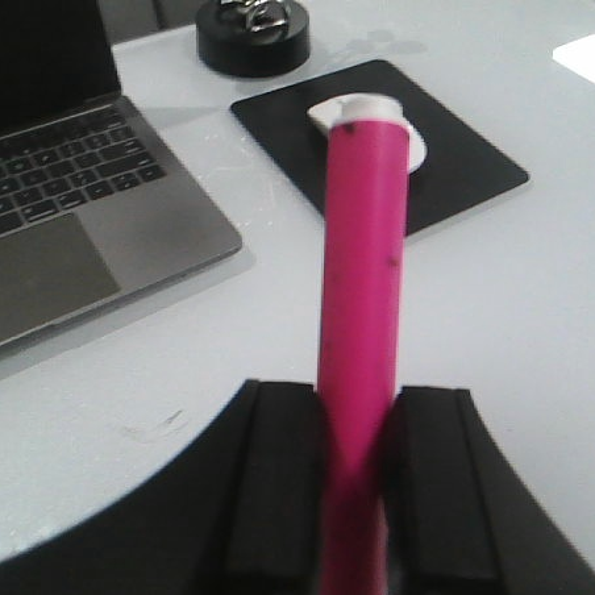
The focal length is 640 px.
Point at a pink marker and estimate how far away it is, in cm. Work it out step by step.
Location: (370, 138)
Endpoints: (318, 361), (395, 364)
Span in pixels = sqrt((395 - 318)^2 + (364 - 361)^2) = 77 px
Physical span: about 1.4 cm
Depth = focal length * physical span / span in pixels = 640 * 1.4 / 77 = 11.6 cm
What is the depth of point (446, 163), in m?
0.509
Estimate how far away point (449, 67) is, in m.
0.611
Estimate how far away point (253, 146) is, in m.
0.517
